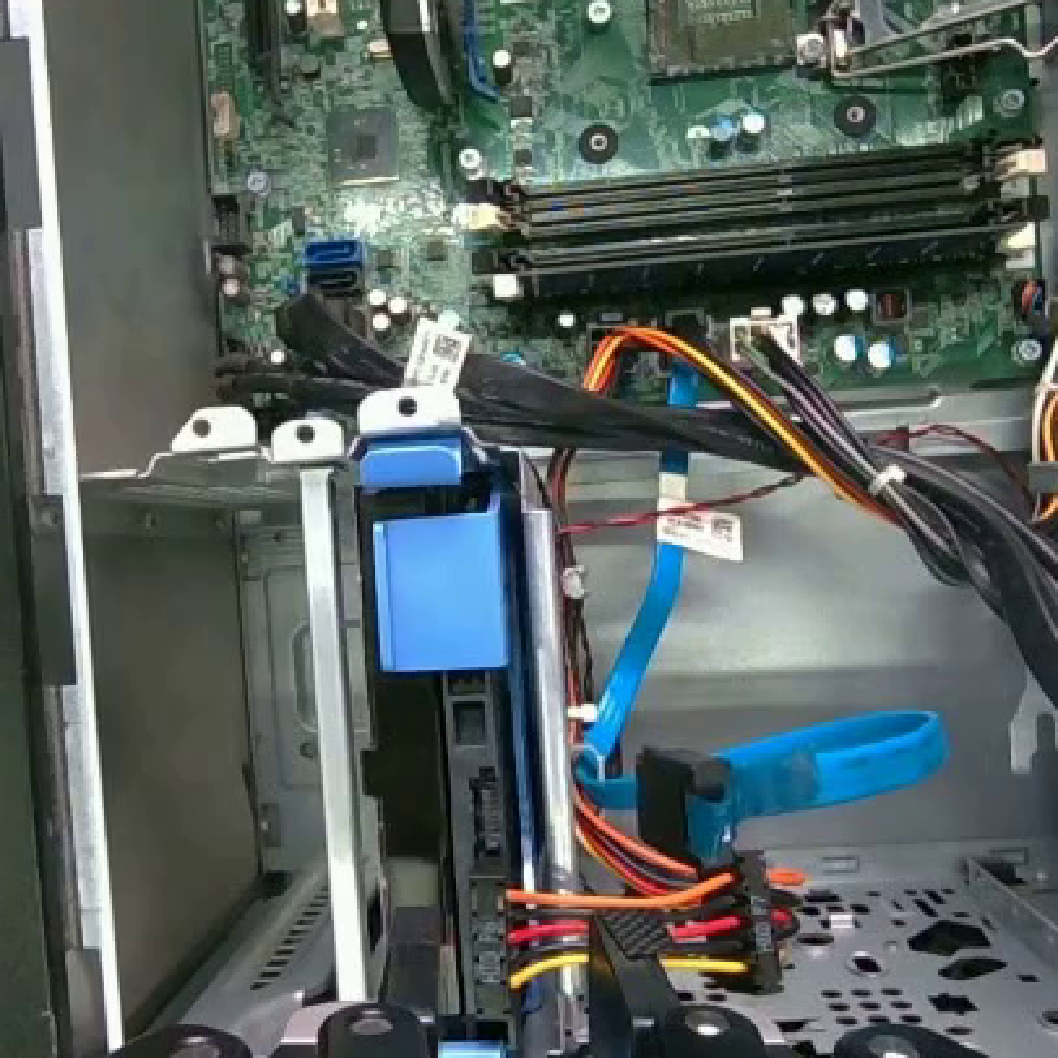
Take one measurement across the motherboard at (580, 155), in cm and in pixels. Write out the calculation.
True size ≈ 24.0 cm
Edges: (212, 155), (1038, 155)
Apparent size = 1038 - 212 = 826 px
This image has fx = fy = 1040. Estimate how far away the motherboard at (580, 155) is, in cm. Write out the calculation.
Distance from the camera = focal length * true size / apparent size = 1040 * 24.0 / 826 = 30.2 cm
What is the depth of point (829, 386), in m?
0.307
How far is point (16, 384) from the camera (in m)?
0.170
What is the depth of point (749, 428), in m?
0.263
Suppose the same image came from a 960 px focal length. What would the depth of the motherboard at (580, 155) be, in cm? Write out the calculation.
Distance from the camera = focal length * true size / apparent size = 960 * 24.0 / 826 = 27.9 cm
